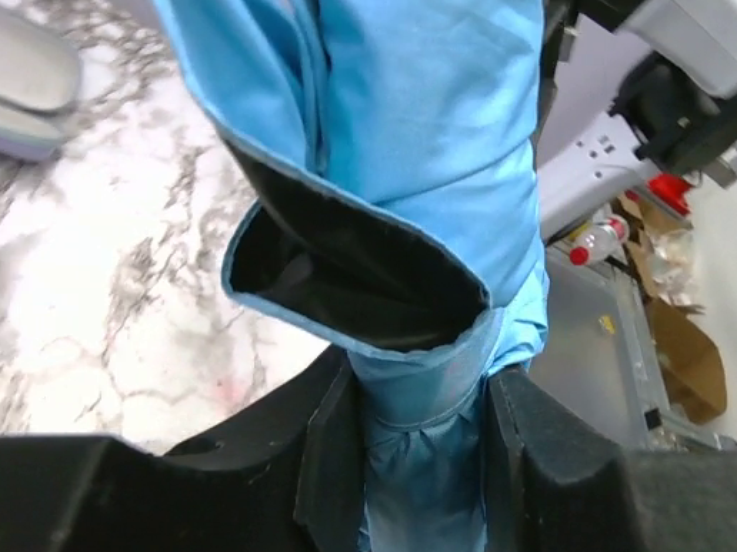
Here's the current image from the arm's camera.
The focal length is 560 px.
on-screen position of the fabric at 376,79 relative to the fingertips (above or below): above
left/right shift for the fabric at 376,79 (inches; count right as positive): -0.2
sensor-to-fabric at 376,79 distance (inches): 3.4
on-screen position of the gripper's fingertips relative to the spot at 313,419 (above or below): above
